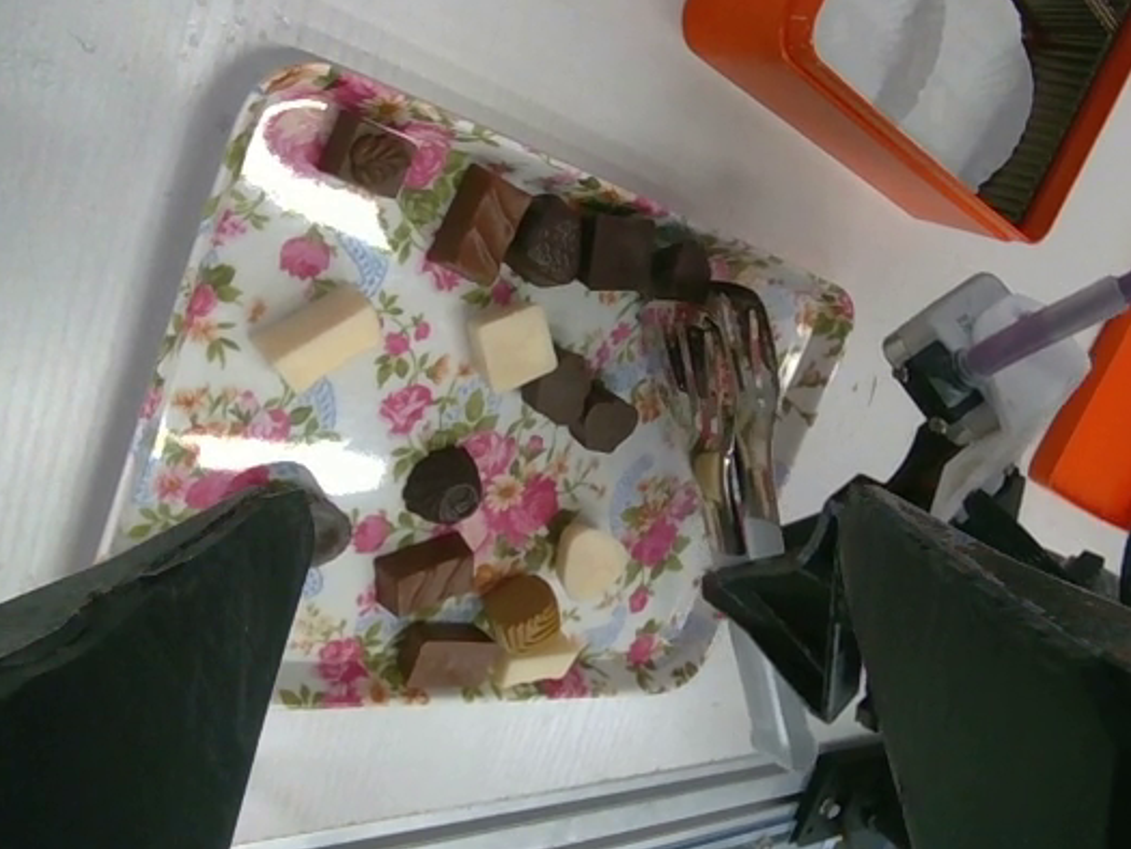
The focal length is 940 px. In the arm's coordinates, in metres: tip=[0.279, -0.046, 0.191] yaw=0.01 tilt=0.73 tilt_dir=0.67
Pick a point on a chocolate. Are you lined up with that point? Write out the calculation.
Chocolate: pixel (477, 231)
Where the gripper would land, going straight down: (233, 232)
Error right in the picture ≈ 0.074 m
Error up in the picture ≈ -0.010 m
Picture right, in the arm's axes = (cos(yaw), sin(yaw)) = (cos(0.01), sin(0.01)) = (1.000, 0.010)
Picture up, in the arm's axes = (-sin(yaw), cos(yaw)) = (-0.010, 1.000)
Move = error right · picture right + error up · picture up = 0.074 · (1.000, 0.010) + (-0.010) · (-0.010, 1.000) = (0.074, -0.009) m
New position = tip + move = (0.279, -0.046) + (0.074, -0.009) = (0.353, -0.055) m
Distance to move = √(0.074² + (-0.009)²) = 0.075 m
Lined up (within 0.02 m)? 0.075 ≥ 0.02, so no
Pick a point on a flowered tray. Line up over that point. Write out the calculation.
Flowered tray: pixel (298, 235)
Where the gripper would land, going straight down: (233, 232)
Error right in the picture ≈ 0.019 m
Error up in the picture ≈ -0.004 m
Picture right, in the arm's axes = (cos(yaw), sin(yaw)) = (cos(0.01), sin(0.01)) = (1.000, 0.010)
Picture up, in the arm's axes = (-sin(yaw), cos(yaw)) = (-0.010, 1.000)
Move = error right · picture right + error up · picture up = 0.019 · (1.000, 0.010) + (-0.004) · (-0.010, 1.000) = (0.019, -0.004) m
New position = tip + move = (0.279, -0.046) + (0.019, -0.004) = (0.298, -0.050) m
Distance to move = √(0.019² + (-0.004)²) = 0.019 m
Lined up before the move (within 0.02 m)? 0.019 < 0.02, so yes
